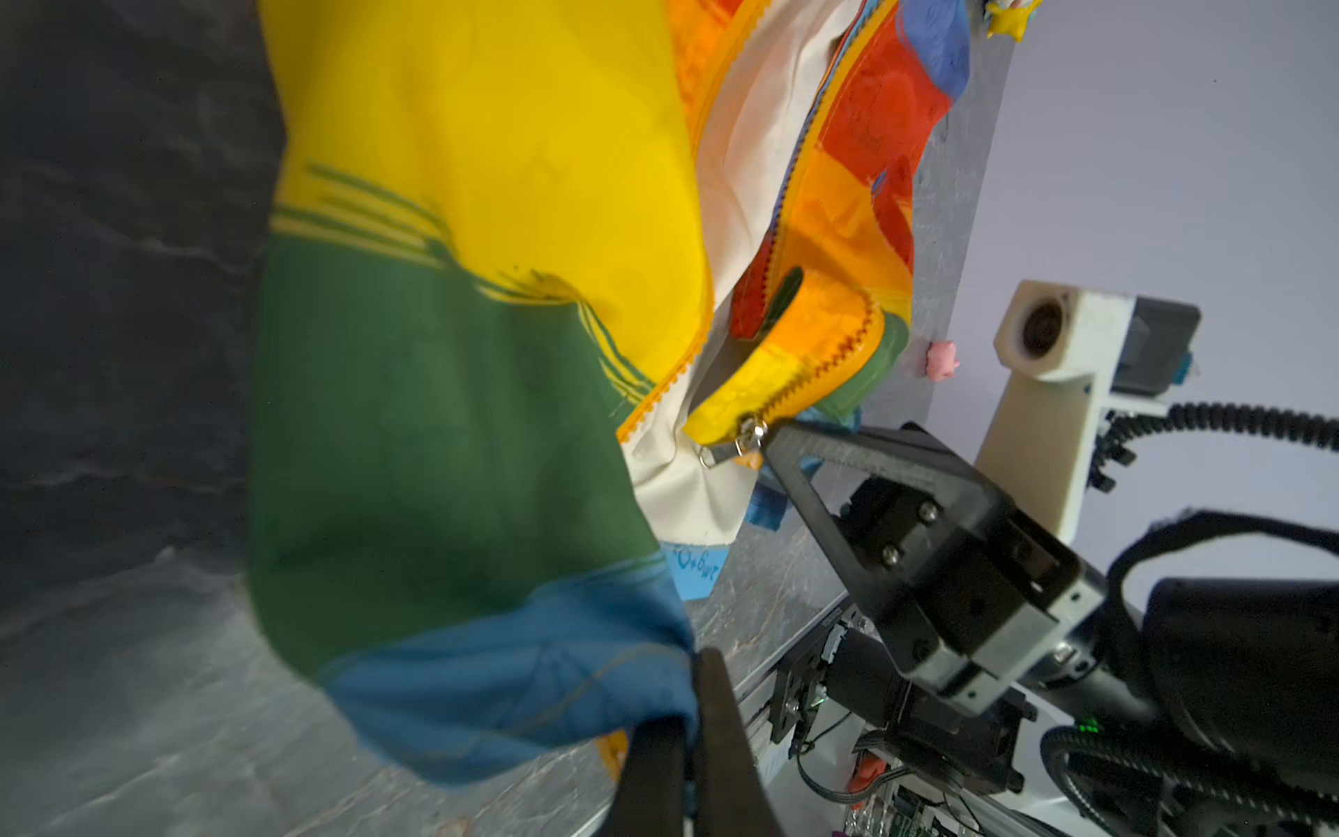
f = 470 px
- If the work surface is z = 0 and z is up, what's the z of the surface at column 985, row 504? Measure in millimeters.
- around 109 mm
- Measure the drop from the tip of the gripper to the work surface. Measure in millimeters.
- around 74 mm
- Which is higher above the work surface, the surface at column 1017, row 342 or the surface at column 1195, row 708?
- the surface at column 1195, row 708
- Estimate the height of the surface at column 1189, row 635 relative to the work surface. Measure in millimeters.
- around 175 mm
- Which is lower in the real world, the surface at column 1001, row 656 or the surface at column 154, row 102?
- the surface at column 154, row 102
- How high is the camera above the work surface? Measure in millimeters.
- around 120 mm
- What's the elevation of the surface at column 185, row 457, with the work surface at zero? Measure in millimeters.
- around 0 mm
